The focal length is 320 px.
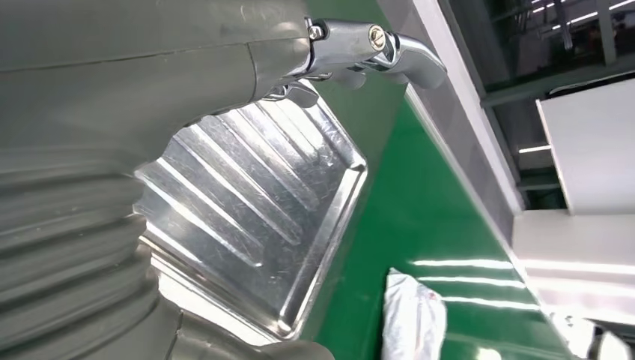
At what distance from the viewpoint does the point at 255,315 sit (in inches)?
11.37

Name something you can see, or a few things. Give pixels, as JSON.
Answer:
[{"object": "parcel", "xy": [415, 322]}]
